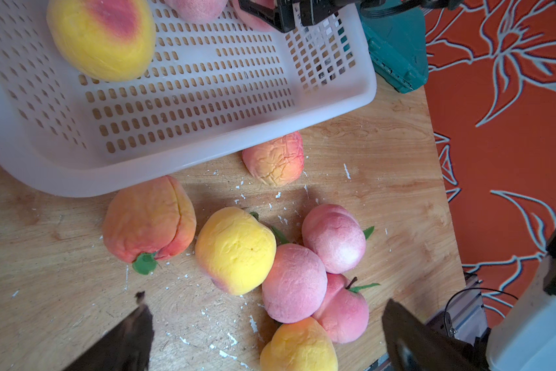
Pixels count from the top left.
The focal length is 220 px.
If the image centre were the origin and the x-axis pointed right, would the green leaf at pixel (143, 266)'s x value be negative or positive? negative
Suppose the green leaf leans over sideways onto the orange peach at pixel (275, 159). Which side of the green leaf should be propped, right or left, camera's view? right
